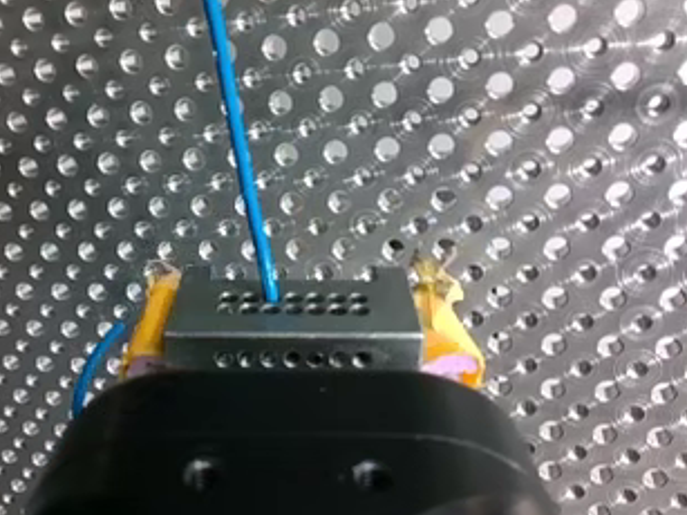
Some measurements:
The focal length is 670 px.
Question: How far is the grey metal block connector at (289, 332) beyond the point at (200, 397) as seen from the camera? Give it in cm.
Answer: ~2.1 centimeters

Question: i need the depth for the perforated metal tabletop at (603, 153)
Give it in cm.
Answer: ~26.2 centimeters

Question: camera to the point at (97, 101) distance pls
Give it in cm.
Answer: ~29.7 centimeters

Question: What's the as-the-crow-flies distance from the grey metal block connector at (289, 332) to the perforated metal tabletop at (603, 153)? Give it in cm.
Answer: ~19.6 centimeters

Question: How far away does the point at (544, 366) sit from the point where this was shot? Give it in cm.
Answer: ~29.7 centimeters

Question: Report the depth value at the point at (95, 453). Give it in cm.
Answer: ~7.5 centimeters

